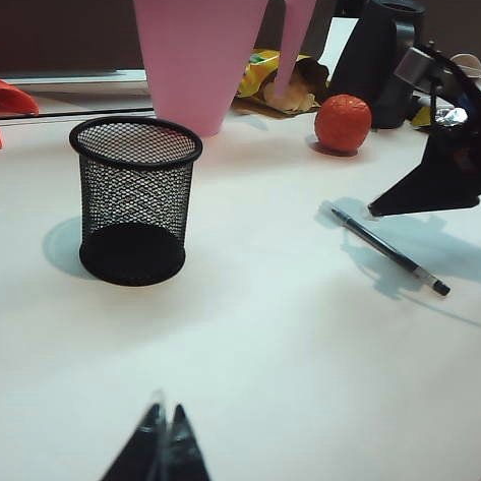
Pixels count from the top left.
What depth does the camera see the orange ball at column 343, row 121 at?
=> It's about 57.8 cm away.
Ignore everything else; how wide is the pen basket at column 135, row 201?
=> Maybe 7.5 cm.
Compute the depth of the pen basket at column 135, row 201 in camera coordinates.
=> Estimated at 30.6 cm.
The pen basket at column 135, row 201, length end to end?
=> It's about 12.7 cm long.
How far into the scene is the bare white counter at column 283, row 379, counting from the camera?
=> I'd say 28.3 cm.
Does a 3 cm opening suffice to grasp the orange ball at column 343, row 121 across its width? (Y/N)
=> N
